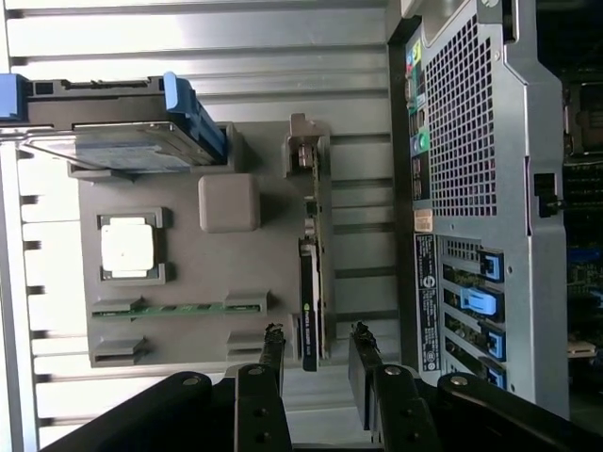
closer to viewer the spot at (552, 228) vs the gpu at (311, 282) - the spot at (552, 228)
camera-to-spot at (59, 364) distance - 33 cm
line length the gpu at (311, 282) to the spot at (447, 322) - 13 cm
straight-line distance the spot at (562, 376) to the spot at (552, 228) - 7 cm
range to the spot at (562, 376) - 17 cm
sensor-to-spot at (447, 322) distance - 31 cm
